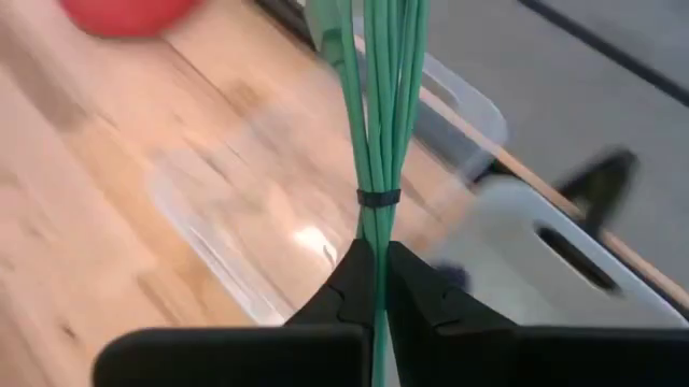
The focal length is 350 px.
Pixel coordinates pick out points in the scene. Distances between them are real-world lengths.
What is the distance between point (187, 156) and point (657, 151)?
4.782ft

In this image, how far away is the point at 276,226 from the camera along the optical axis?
0.275 metres

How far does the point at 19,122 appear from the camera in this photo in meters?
0.303

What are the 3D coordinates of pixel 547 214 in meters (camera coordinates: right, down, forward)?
(0.129, 0.013, 0.220)

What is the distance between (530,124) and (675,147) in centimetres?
49.2

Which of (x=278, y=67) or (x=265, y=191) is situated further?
(x=278, y=67)

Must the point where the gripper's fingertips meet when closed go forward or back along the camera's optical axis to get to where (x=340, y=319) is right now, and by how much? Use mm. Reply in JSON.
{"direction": "back", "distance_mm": 49}

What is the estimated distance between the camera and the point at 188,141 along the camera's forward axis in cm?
30.0

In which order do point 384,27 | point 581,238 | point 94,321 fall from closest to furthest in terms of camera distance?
point 384,27
point 581,238
point 94,321

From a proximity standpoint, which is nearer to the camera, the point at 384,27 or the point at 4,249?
the point at 384,27

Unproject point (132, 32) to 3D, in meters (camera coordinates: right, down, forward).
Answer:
(-0.202, -0.155, 0.329)

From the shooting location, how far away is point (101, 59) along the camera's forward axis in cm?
33.0

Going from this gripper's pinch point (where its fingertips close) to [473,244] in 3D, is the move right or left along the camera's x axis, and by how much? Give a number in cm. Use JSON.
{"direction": "right", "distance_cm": 9.0}

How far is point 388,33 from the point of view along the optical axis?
0.091m

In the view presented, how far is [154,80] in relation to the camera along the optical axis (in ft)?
1.060

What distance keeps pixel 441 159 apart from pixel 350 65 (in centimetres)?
21.2

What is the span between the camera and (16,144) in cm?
29.5

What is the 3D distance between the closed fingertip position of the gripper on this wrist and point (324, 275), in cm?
16.1

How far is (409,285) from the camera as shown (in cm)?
7.5

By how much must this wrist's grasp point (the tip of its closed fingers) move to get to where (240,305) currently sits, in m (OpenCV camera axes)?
(-0.086, 0.063, 0.144)

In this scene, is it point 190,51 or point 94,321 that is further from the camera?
point 190,51

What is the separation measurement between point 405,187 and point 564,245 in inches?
4.89

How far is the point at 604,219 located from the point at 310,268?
0.687 feet

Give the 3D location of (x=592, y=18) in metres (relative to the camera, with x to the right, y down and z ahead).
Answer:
(0.959, -0.680, 1.333)

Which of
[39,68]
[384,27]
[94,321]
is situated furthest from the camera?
[39,68]

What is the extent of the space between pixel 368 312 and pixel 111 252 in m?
0.272

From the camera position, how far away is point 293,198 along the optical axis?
28.4cm
